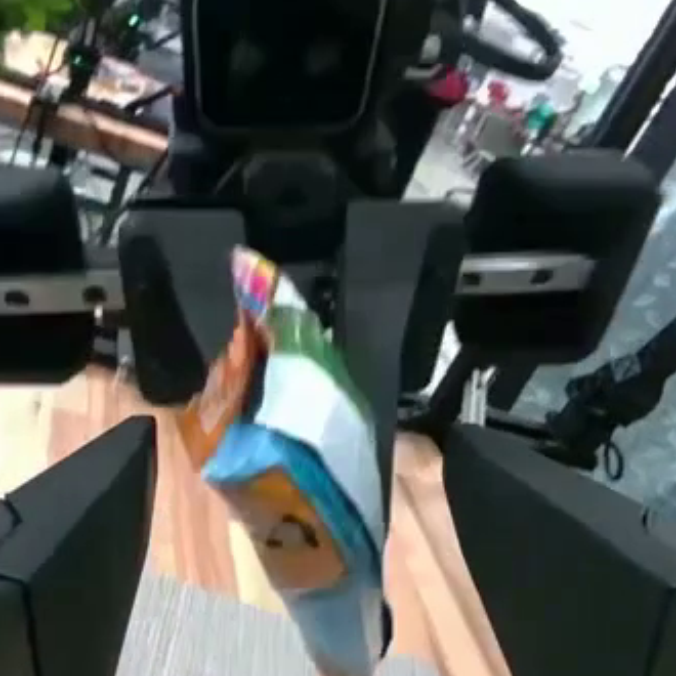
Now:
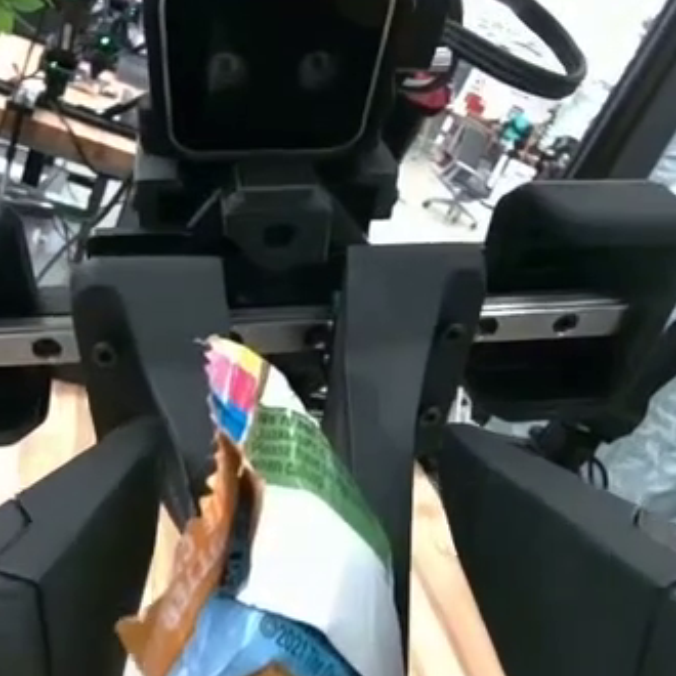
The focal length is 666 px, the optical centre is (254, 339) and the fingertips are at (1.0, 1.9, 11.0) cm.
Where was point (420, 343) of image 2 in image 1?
[408, 285]
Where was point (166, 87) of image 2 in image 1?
[197, 73]
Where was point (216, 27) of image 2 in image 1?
[237, 23]
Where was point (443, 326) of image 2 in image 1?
[427, 273]
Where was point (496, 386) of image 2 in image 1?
[483, 336]
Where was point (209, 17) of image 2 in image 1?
[232, 14]
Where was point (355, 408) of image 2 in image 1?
[351, 338]
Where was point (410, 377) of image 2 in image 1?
[398, 311]
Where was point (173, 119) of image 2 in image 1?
[201, 101]
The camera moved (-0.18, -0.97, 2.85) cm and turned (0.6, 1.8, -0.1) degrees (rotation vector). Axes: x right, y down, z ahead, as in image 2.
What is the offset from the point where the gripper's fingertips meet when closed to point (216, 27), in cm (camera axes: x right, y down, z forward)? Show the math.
Same point in image 1: (237, 23)
Lens distortion: small
With the camera's turn undone = (237, 23) rotated by (-0.6, -1.8, 0.1) degrees = (217, 31)
Shift in y = 31 - 27 = 4 px, too small to triangulate
Depth by eye: about 13.6 cm
Right of the camera = (x - centre x) * depth / focal length = (216 - 254) * 13.6 / 666 = -0.8 cm
Down from the camera = (y - centre y) * depth / focal length = (27 - 339) * 13.6 / 666 = -6.4 cm
From the fingertips = (right, down, depth) - fingertips = (-0.8, -6.4, 13.6) - (1.0, 1.9, 11.0) = (-1.8, -8.3, 2.6) cm
Would closing now pinch that exact spot? no
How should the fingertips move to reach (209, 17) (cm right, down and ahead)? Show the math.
Same point in image 1: (232, 14)
Lens distortion: small
With the camera's turn undone = (232, 14) rotated by (-0.6, -1.8, 0.1) degrees = (212, 22)
Shift in y = 22 - 17 = 5 px, too small to triangulate
Depth by eye: about 13.4 cm
Right of the camera = (x - centre x) * depth / focal length = (209 - 254) * 13.4 / 666 = -0.9 cm
Down from the camera = (y - centre y) * depth / focal length = (17 - 339) * 13.4 / 666 = -6.5 cm
From the fingertips = (right, down, depth) - fingertips = (-0.9, -6.5, 13.4) - (1.0, 1.9, 11.0) = (-1.9, -8.4, 2.4) cm
Would closing now pinch that exact spot? no
